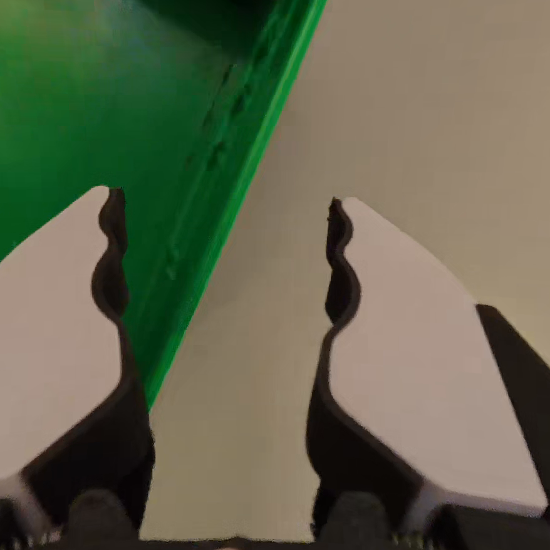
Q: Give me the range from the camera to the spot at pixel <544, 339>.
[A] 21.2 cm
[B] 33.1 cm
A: [B] 33.1 cm
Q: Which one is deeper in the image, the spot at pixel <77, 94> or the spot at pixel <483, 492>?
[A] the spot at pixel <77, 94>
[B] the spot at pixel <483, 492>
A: [A] the spot at pixel <77, 94>
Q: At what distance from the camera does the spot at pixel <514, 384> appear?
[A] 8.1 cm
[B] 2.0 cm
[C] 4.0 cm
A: [A] 8.1 cm
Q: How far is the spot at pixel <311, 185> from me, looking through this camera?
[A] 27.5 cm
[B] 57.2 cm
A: [A] 27.5 cm
